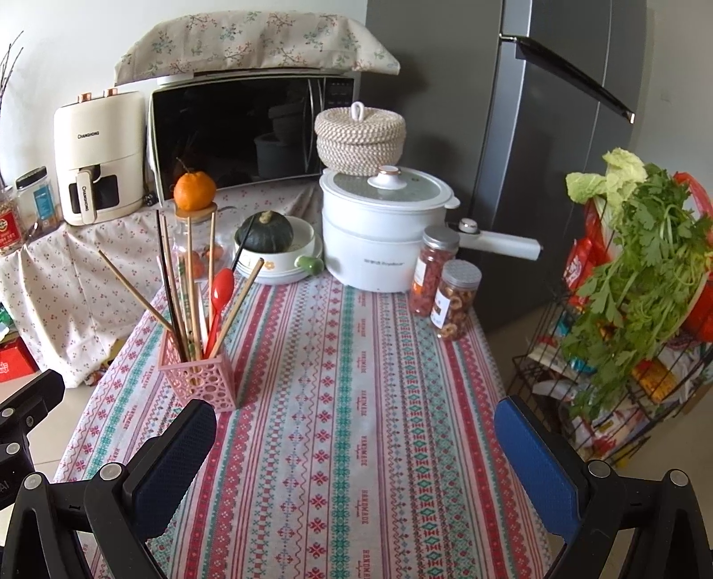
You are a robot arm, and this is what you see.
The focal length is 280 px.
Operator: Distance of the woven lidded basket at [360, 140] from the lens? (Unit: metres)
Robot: About 0.510 meters
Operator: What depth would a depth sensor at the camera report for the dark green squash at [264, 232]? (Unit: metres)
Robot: About 0.560 meters
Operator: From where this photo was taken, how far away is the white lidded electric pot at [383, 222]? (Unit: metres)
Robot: About 0.499 meters
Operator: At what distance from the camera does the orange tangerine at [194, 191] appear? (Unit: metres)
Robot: About 0.520 meters
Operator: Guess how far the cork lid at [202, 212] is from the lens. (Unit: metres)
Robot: About 0.550 meters
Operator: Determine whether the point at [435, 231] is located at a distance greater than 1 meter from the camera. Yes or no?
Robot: No
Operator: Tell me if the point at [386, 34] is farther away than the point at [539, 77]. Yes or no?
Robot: Yes
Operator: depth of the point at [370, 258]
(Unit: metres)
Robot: About 0.545 meters
